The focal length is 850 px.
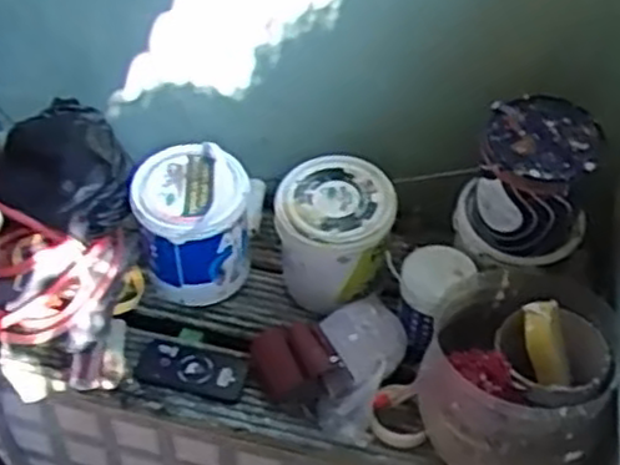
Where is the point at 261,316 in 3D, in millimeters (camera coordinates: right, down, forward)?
(-78, 134, 1361)

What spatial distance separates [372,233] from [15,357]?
1.824 ft

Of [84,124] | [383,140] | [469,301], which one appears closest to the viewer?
[469,301]

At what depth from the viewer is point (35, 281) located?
1308 mm

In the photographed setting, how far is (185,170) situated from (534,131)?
50.9cm

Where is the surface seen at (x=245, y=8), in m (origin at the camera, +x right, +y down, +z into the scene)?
(-0.093, -0.322, 1.216)

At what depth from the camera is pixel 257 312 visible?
1364mm

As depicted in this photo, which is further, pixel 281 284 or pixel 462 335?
pixel 281 284

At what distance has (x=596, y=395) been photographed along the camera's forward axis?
103.7 centimetres

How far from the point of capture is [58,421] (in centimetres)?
129.3

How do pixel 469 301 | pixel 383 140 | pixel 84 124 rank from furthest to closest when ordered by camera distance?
pixel 383 140
pixel 84 124
pixel 469 301

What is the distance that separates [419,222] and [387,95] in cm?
23.0

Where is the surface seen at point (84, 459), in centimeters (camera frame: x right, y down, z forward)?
(-36.3, 36.5, 135.8)

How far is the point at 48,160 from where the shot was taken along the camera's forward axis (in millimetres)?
1319

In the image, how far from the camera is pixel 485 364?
1.114 meters

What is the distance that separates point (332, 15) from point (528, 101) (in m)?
0.303

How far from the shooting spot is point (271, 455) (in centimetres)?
123.5

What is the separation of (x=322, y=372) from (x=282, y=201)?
0.259 metres

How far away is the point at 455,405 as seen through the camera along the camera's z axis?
1.103 meters

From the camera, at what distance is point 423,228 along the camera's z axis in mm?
1490

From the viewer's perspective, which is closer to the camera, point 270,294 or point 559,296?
point 559,296

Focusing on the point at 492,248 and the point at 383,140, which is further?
the point at 383,140

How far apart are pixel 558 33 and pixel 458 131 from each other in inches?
10.19
